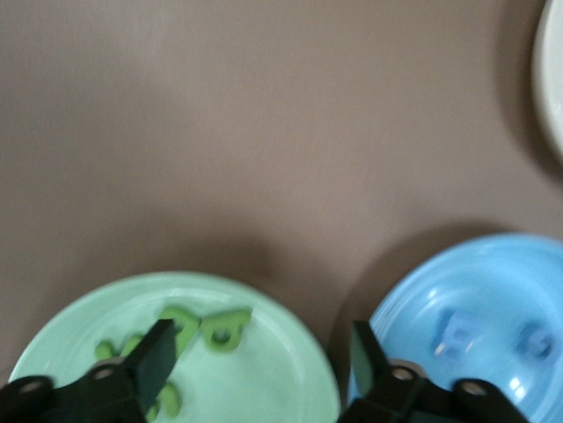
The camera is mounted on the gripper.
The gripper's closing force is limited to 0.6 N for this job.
What's the depth to the green plate near (264, 379)? Tell me briefly.

Maybe 224 millimeters.

what is distance of the spot at pixel (259, 283) to the camera
Tell me briefly.

Looks like 223 millimeters.

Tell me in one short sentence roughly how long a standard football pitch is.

A standard football pitch is about 105 metres long.

What's the range from the camera to the spot at pixel (36, 236)? Tell me briefly.

Somewhere near 206 millimeters.

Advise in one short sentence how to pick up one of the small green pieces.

Close the gripper gently on the sides of one piece without pushing down on what it rests on.

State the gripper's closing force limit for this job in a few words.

0.6 N

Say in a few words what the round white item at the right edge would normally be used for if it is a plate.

Serving or holding food

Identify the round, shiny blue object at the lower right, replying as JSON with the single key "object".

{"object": "plate"}

